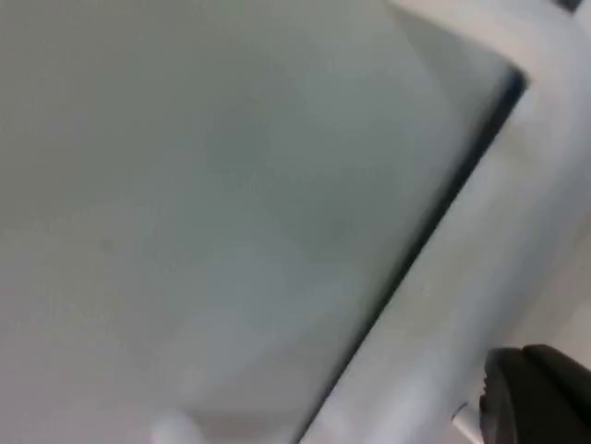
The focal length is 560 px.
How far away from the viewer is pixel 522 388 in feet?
0.322

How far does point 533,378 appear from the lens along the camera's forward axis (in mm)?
101

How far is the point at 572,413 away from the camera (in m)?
0.090

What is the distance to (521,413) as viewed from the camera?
91 millimetres

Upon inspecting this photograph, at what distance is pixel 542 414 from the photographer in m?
0.089

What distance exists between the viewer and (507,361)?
109mm

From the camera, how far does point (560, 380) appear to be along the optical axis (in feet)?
0.328

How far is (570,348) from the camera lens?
0.155 meters
